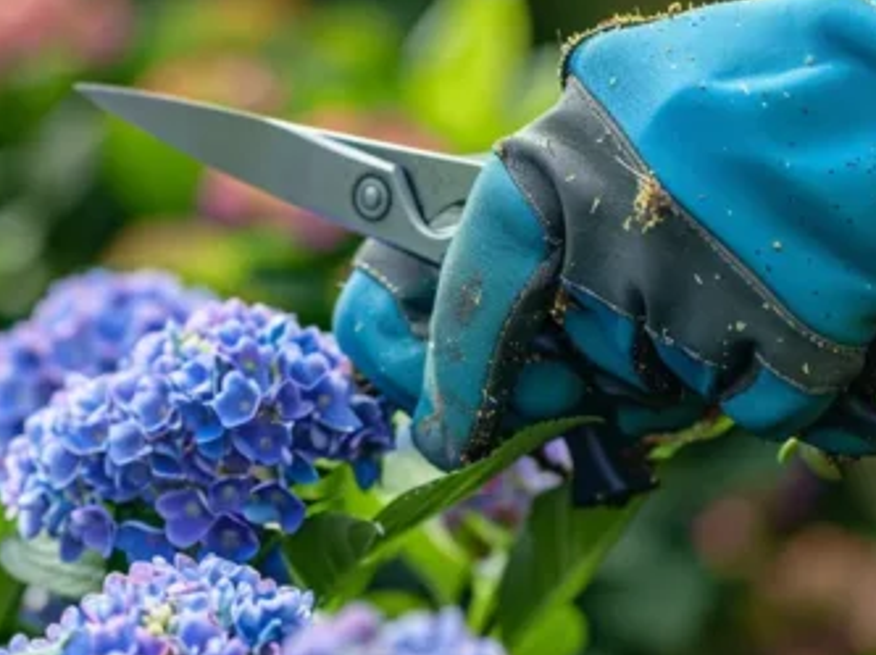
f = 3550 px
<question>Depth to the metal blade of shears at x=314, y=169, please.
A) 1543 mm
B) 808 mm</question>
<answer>B</answer>
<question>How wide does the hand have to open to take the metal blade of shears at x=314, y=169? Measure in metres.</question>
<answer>0.018 m</answer>
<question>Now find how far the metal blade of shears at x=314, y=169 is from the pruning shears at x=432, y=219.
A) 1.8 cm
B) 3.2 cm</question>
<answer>B</answer>
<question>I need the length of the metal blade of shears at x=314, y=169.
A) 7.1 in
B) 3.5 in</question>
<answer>B</answer>
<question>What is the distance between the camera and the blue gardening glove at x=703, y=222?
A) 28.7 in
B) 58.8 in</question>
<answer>A</answer>
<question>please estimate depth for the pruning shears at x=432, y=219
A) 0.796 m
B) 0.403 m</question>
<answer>A</answer>
